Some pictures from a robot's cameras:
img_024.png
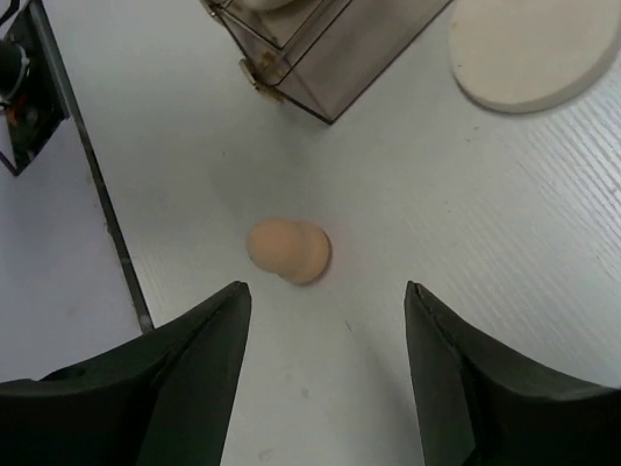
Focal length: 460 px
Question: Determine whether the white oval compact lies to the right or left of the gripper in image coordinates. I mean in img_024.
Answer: right

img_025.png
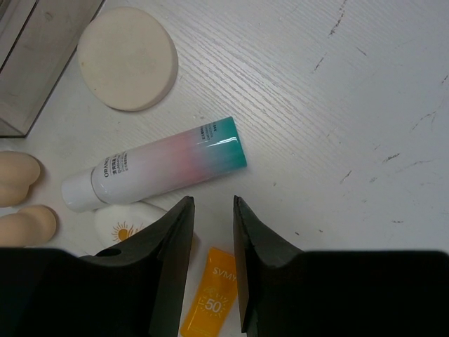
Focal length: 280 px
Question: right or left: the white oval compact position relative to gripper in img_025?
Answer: left

